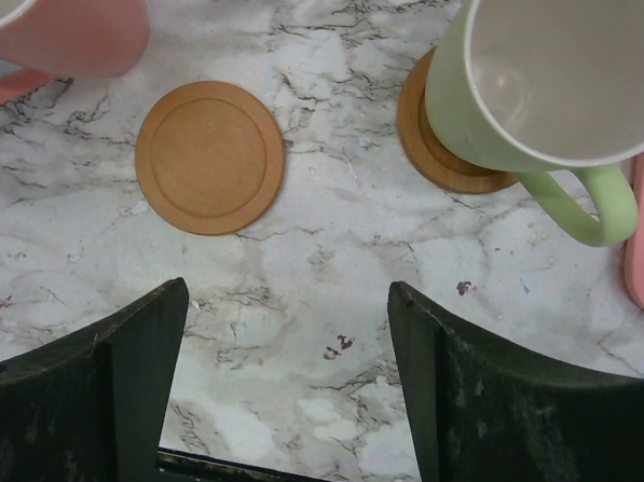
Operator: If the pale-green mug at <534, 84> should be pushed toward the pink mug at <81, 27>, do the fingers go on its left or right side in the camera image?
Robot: Right.
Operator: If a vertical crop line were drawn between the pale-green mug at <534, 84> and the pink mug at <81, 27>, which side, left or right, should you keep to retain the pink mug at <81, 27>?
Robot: Left.
